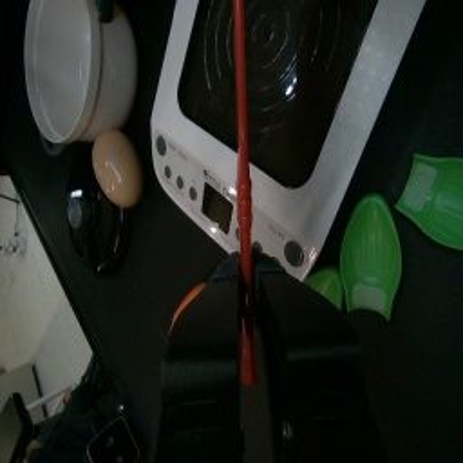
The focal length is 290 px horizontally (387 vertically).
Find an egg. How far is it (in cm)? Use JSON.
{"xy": [118, 167], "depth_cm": 25.2}
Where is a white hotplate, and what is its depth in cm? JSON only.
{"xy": [299, 82], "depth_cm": 16.0}
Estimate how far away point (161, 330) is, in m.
0.281
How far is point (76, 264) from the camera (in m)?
0.366
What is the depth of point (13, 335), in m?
2.272
